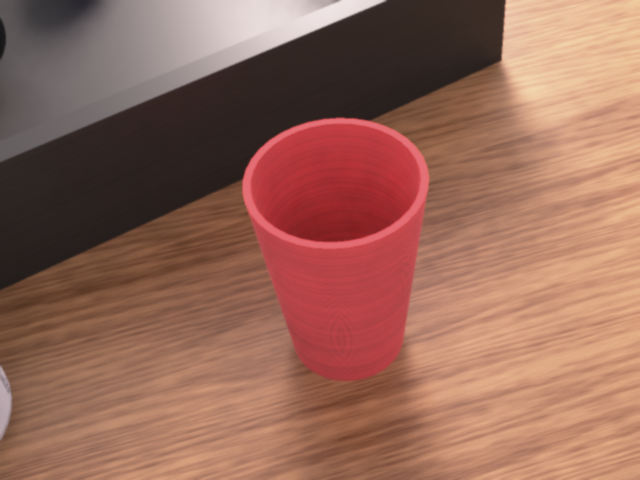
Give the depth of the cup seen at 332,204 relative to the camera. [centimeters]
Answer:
46.1 cm
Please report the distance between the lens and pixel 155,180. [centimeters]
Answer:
52.8 cm
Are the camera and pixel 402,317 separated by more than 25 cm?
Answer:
Yep
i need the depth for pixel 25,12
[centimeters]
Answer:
67.8 cm
